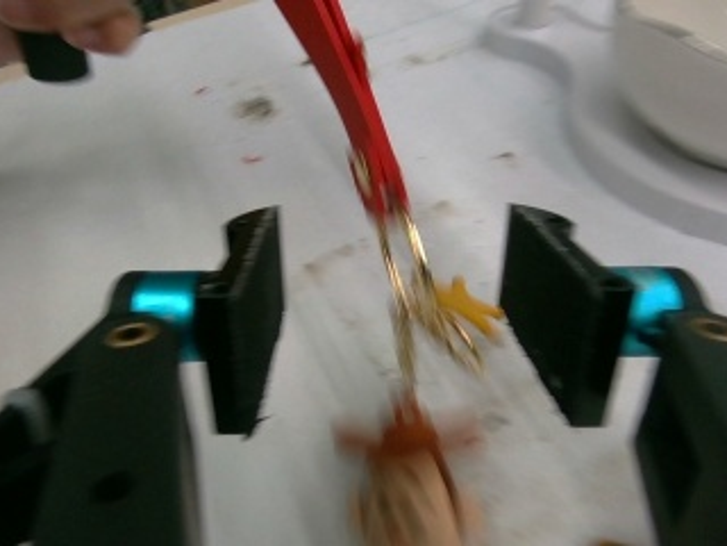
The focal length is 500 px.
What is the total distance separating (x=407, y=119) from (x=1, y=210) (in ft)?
0.757

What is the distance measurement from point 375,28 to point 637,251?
262 millimetres

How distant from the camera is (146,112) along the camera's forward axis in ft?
1.044

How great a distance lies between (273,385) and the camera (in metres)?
0.178

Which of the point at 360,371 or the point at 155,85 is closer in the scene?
the point at 360,371

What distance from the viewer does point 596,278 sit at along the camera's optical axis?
0.268 ft

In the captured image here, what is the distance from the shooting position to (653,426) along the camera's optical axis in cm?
7.7

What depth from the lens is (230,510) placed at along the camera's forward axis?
0.494ft

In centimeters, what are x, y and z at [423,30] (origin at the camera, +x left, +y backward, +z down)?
(-4.4, -36.0, -17.7)

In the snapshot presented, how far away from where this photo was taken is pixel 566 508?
5.62 inches

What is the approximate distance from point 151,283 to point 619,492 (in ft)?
0.460

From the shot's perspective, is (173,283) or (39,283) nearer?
(173,283)

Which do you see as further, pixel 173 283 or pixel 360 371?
pixel 360 371

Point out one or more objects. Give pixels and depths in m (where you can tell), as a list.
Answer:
- orange collar [407, 440]: 0.150 m
- red strap [351, 85]
- small yellow star-shaped charm [464, 308]: 0.193 m

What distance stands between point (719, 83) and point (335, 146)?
0.563 ft

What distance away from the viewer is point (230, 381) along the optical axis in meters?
0.083

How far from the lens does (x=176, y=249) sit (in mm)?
230

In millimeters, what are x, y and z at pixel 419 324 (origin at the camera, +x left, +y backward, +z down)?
(-21, -190, 20)
